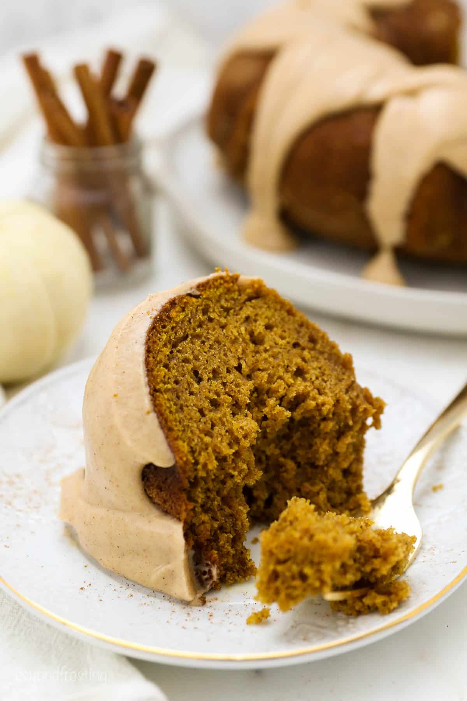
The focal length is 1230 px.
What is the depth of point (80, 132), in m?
0.570
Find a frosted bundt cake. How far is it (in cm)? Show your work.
Location: (212, 432)
Edge pixels: (100, 561), (307, 320)
Span in the image = sqrt((307 - 100)^2 + (561 - 320)^2) = 318 px
Real span ≈ 10.2 cm
Distance from the camera = focal length * real span / span in the image = 1230 * 10.2 / 318 = 39.5 cm
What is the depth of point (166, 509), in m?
0.381
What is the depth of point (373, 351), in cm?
55.4
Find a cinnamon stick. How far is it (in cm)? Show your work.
Location: (52, 104)
Edge pixels: (27, 54), (73, 145)
Span in the image = sqrt((73 - 27)^2 + (145 - 54)^2) = 102 px
Real span ≈ 4.6 cm
Distance from the camera = focal length * real span / span in the image = 1230 * 4.6 / 102 = 55.5 cm
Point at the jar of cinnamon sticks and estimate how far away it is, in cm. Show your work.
Location: (97, 168)
Edge pixels: (78, 65), (120, 277)
Span in the image = sqrt((120 - 78)^2 + (277 - 65)^2) = 216 px
Real span ≈ 10.1 cm
Distance from the camera = focal length * real span / span in the image = 1230 * 10.1 / 216 = 57.5 cm
